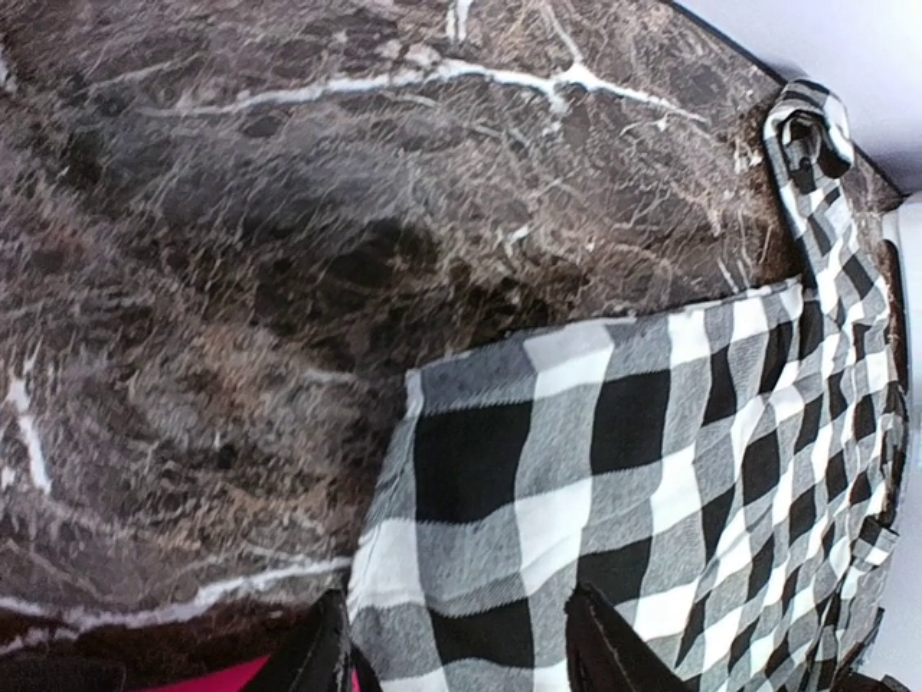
**Question:** How far must the end effector move forward until its tips are level with the cloth at (686,462)?
**Answer:** 11.4 centimeters.

**Question:** Check: the cloth at (686,462) lies to the left of the end effector?
**Answer:** Nope.

